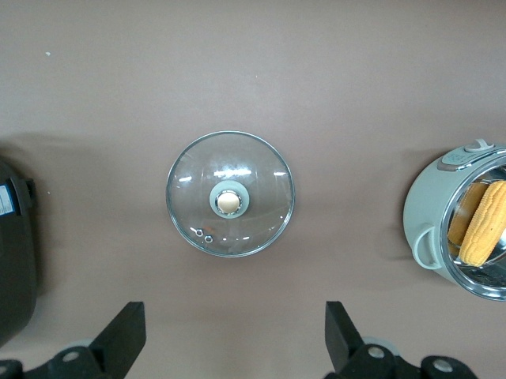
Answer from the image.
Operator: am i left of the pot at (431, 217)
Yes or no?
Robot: yes
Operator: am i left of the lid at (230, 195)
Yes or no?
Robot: no
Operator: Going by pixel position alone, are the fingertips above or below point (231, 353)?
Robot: above
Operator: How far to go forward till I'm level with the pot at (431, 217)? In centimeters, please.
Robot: 34 cm
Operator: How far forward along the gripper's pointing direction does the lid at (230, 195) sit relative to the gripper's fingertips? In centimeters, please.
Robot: 36 cm
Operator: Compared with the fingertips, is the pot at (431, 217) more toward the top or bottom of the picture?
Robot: top
